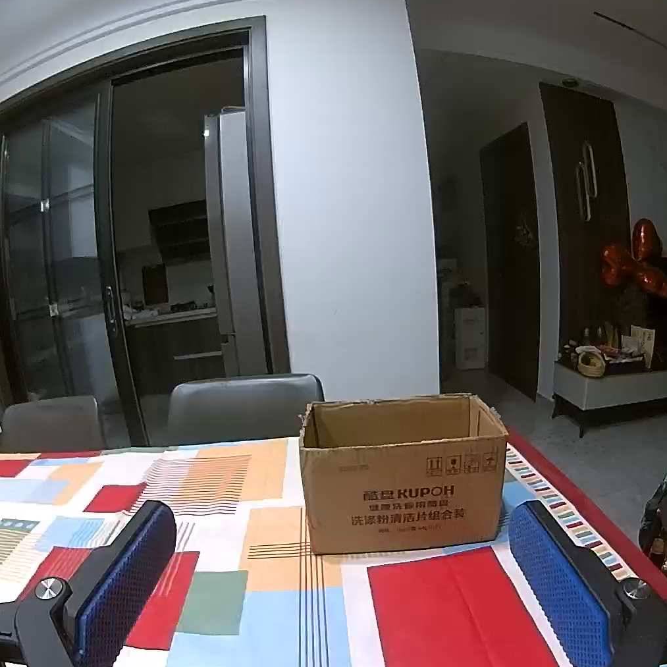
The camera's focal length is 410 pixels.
Find the distance between the open brown cardboard box near (403, 478) and the colourful patchwork cloth near (282, 633).
The distance is about 21.4 centimetres.

Can you tell me which is farther away, the colourful patchwork cloth near (282, 633) or the open brown cardboard box near (403, 478)?
The open brown cardboard box, I'd say.

Let's figure out how wide the open brown cardboard box near (403, 478) is.
That'd be about 23.1 centimetres.

